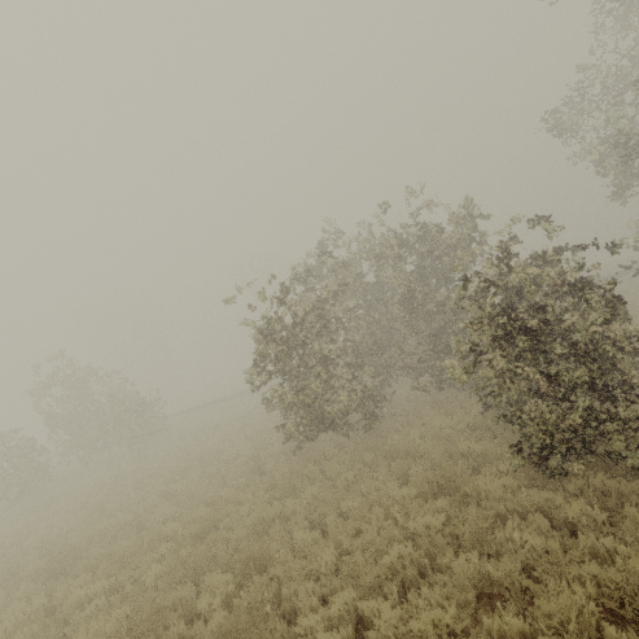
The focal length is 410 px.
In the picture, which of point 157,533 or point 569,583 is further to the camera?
point 157,533

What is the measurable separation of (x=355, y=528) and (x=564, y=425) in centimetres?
443

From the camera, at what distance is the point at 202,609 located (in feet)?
23.2

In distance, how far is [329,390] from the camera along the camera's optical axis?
11511 millimetres

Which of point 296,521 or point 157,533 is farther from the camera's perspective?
point 157,533

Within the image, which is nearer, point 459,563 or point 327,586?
point 459,563

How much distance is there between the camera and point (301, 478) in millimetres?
11809

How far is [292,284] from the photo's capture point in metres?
11.6

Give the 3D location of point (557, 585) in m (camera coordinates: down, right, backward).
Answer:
(3.22, 2.87, -5.35)

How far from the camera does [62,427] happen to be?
80.8 ft

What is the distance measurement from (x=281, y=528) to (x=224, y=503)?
2.97 metres

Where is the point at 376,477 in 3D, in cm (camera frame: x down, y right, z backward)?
(393, 138, -1062)

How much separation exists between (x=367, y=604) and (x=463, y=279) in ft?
16.2

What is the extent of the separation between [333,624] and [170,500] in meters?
8.70

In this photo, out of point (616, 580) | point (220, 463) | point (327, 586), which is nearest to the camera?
point (616, 580)

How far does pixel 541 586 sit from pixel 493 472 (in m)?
3.49

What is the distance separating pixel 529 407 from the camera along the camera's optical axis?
680cm

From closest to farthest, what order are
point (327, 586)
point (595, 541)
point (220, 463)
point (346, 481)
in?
point (595, 541)
point (327, 586)
point (346, 481)
point (220, 463)

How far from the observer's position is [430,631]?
5011 millimetres

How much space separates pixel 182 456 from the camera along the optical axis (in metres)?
18.7

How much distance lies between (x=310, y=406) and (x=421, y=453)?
3.12 metres

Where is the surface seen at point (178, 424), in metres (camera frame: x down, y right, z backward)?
(8.09, -11.02, -31.83)

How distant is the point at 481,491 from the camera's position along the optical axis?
7702mm
